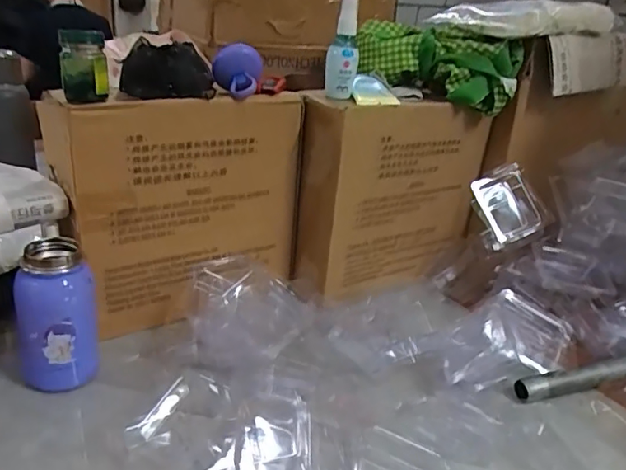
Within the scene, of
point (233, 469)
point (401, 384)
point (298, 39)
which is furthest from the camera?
point (298, 39)

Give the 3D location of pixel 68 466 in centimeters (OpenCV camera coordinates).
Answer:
(-21.2, 20.0, 44.6)

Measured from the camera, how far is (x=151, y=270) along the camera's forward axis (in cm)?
62.2

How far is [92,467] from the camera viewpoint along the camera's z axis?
44.7 cm

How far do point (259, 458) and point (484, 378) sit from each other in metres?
0.272

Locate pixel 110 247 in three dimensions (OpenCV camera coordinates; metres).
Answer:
(-0.227, 0.014, 0.580)

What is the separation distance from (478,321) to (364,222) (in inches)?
7.56

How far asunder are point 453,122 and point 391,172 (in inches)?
4.74

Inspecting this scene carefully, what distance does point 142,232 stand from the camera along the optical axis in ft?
1.963

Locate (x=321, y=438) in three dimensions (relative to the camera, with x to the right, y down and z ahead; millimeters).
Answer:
(8, 186, 486)

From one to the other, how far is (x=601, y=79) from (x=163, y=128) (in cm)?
62.2

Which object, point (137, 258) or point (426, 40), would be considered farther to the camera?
point (426, 40)

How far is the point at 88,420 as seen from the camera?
497 millimetres

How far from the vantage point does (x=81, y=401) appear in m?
0.520

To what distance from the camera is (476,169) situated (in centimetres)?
79.6

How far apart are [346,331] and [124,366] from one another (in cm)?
25.8

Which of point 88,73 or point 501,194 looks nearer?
point 88,73

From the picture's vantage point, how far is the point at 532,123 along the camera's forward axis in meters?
0.773

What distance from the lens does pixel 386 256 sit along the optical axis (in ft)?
2.543

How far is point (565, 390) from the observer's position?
1.964 feet

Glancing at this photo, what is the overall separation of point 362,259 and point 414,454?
301 millimetres

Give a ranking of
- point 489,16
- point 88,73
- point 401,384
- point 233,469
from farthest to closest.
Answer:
point 489,16 → point 401,384 → point 88,73 → point 233,469

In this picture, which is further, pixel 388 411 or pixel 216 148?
pixel 216 148
